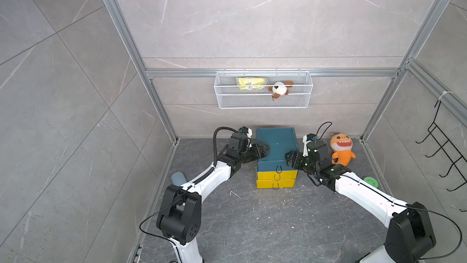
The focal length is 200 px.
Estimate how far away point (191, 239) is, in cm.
50.2
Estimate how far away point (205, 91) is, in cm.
102.8
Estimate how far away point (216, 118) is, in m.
1.17
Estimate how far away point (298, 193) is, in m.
0.99
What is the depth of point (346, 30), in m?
0.82
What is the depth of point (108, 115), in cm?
73.5
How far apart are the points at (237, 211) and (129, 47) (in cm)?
84.8
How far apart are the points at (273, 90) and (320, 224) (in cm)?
62.9
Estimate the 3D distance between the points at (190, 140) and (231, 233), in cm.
63.2
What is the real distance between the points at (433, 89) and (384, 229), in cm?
59.5
